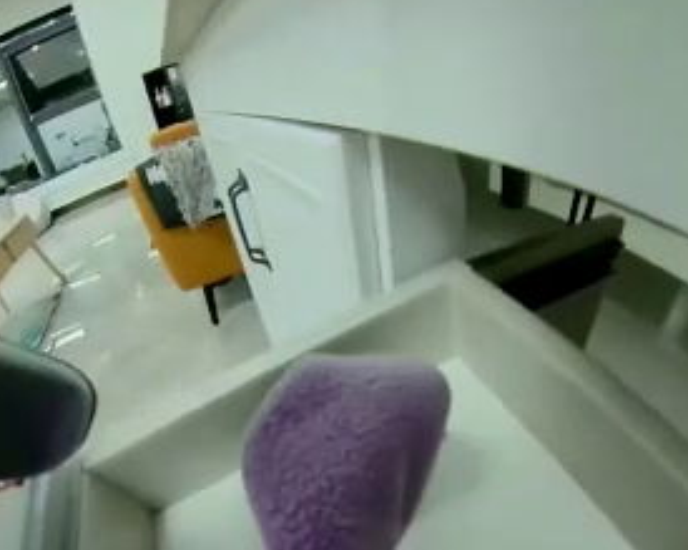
Between the point at x=41, y=91 and the point at x=232, y=310, which is further from where the shot was taken? Use a full sentence.
Answer: Ranking the point at x=232, y=310 and the point at x=41, y=91 by depth, the farther comes out as the point at x=41, y=91.
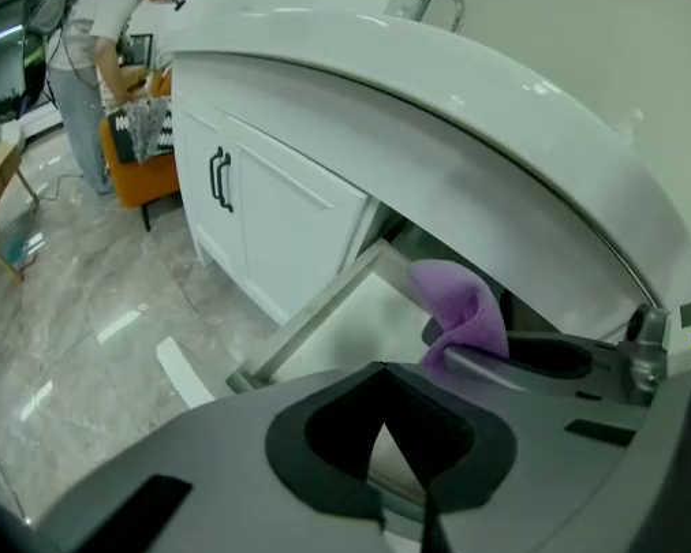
Between the point at x=243, y=209 and the point at x=357, y=201, which is further from where the shot was taken? Use a full sentence.
Answer: Ranking the point at x=357, y=201 and the point at x=243, y=209 by depth, the farther comes out as the point at x=243, y=209.
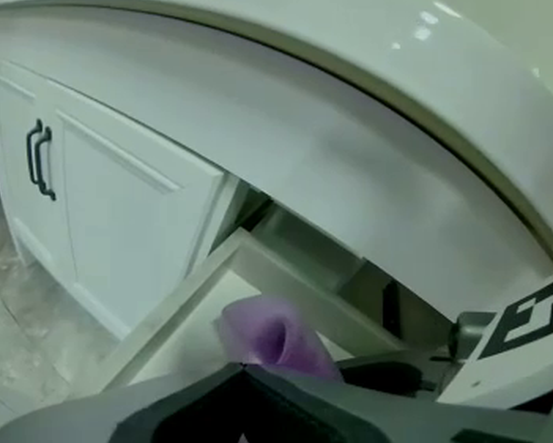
Between the point at x=434, y=196 and the point at x=41, y=303, which is further from where the shot was taken? Use a full sentence.
Answer: Ranking the point at x=41, y=303 and the point at x=434, y=196 by depth, the farther comes out as the point at x=41, y=303.
